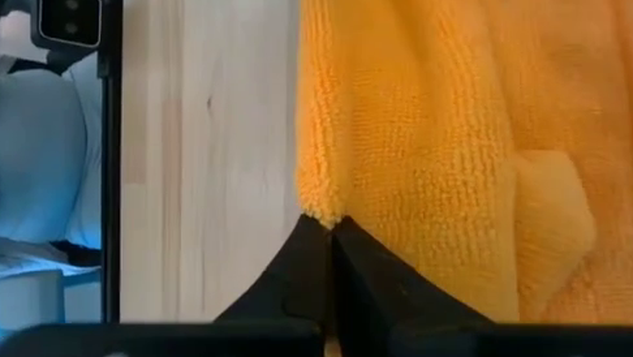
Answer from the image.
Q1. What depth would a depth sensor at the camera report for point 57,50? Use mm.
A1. 305 millimetres

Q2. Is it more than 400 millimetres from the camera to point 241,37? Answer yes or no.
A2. no

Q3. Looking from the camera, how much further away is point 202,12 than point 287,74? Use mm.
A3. 48 millimetres

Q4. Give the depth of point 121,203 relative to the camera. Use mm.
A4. 322 millimetres

